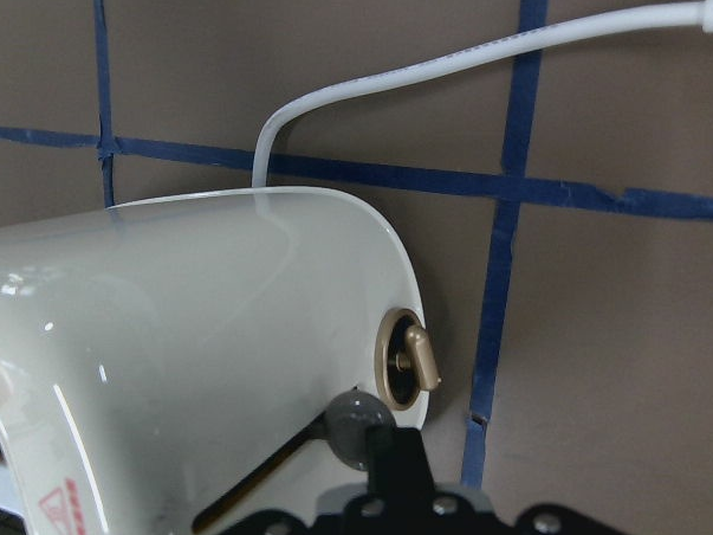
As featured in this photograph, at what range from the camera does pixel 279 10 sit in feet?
0.83

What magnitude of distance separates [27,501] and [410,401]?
128 mm

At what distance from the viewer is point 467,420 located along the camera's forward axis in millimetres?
253

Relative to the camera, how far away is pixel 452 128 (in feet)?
0.74

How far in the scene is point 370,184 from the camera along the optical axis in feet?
0.82

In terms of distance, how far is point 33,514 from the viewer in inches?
5.36

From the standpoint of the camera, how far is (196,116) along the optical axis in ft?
0.95

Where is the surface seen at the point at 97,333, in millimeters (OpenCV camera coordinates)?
(-60, 15, 127)

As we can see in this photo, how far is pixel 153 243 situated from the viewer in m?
0.15

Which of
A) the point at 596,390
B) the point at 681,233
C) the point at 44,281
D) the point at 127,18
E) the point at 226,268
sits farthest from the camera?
the point at 127,18

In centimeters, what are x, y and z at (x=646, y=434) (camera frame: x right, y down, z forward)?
(11.4, 6.6, 21.6)

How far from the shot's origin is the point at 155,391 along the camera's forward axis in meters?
0.13

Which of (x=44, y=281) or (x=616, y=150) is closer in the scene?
(x=44, y=281)

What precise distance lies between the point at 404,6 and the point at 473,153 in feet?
0.22

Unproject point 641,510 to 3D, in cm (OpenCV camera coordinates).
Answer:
(11.6, 9.9, 22.3)

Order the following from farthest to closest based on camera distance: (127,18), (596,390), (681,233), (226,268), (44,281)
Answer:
(127,18) > (596,390) > (681,233) > (226,268) > (44,281)

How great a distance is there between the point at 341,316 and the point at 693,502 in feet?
0.52

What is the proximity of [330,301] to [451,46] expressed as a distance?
0.12m

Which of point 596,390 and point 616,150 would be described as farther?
point 596,390

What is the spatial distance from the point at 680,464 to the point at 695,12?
0.16 m

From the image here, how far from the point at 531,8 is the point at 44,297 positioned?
0.19 meters

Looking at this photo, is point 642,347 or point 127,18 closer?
point 642,347

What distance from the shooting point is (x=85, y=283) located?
0.439 ft
